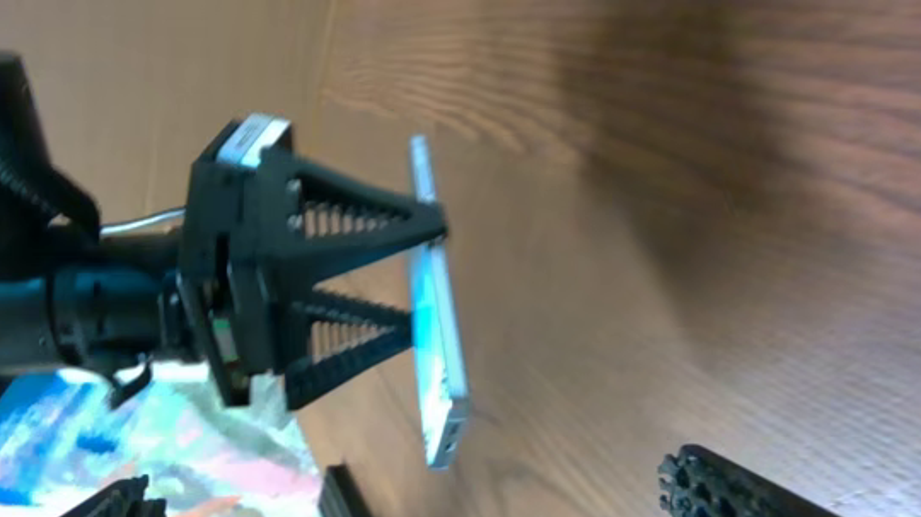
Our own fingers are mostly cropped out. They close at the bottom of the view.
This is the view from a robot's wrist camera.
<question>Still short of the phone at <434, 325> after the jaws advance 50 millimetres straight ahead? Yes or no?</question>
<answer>Yes</answer>
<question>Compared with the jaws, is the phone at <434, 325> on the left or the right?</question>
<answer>Right</answer>
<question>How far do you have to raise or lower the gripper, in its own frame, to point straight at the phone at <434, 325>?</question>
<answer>Down 23 millimetres</answer>
